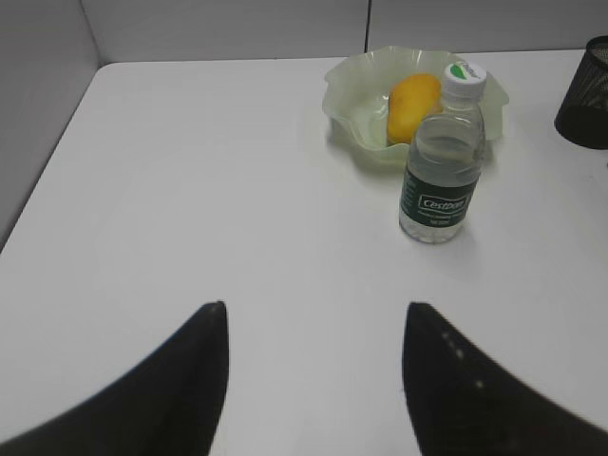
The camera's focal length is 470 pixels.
From what you can see, is the bottle cap at pixel x=463, y=81 narrow enough to fit between fingers opened to 5 cm? (Y/N) Answer: Y
The mango stays put; to reach it, must the bottle cap at pixel x=463, y=81 move farther from the camera or closer to it? Answer: farther
